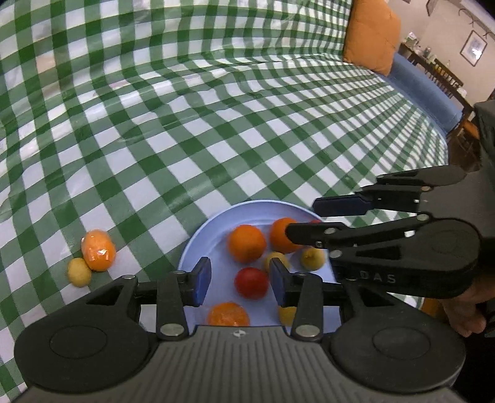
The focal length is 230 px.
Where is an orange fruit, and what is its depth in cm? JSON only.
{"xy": [246, 242], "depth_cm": 21.6}
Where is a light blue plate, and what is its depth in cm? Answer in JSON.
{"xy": [208, 241], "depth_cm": 22.4}
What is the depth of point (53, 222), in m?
0.19
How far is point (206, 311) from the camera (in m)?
0.19
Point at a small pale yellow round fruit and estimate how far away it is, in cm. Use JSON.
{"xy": [78, 270], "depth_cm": 17.1}
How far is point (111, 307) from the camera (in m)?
0.06
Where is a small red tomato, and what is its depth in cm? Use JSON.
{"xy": [251, 281], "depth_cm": 20.1}
